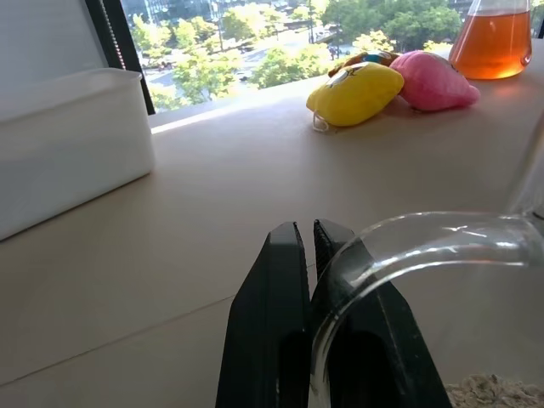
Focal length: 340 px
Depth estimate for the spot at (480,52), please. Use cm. around 44.8 centimeters
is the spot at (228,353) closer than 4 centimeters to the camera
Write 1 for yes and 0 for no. 0
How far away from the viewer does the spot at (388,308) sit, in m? around 0.065 meters
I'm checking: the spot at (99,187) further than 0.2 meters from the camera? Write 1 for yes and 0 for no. 1
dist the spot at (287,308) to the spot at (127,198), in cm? around 27.3 centimeters
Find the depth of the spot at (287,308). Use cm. around 6.3 centimeters
